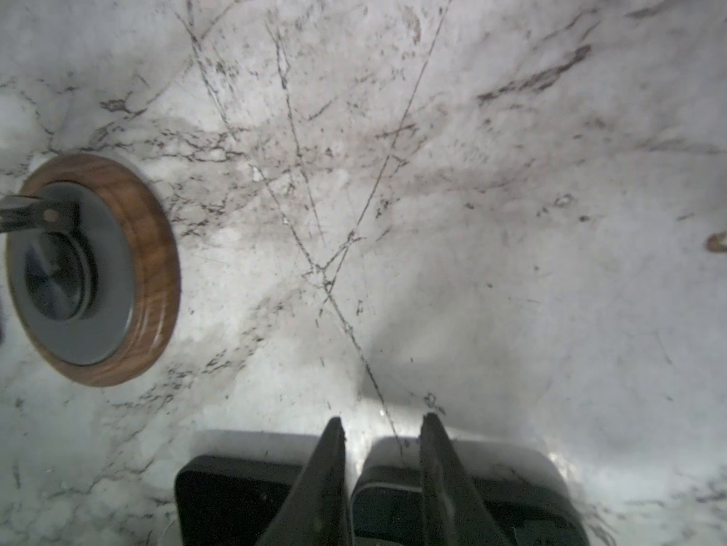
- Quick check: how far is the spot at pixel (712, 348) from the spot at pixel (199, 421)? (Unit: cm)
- It's about 17.5 cm.
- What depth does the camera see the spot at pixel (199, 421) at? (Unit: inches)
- 5.3 in or so.
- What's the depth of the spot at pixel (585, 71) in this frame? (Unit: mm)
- I'd say 79 mm.
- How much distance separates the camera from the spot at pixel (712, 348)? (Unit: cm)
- About 7.8 cm.
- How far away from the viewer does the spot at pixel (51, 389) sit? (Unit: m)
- Approximately 0.159 m.
